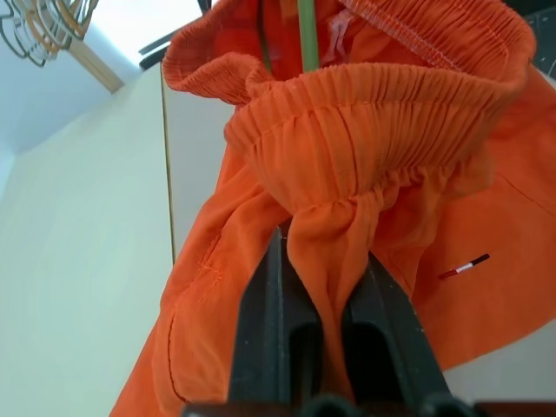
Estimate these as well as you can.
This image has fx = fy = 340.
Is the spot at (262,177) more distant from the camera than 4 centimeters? yes
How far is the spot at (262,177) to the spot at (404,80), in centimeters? 3.5 centimeters
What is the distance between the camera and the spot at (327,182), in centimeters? 6.9 centimeters
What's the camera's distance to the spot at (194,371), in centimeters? 10.3 centimeters
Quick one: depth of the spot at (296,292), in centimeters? 6.4 centimeters
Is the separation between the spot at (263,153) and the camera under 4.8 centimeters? no
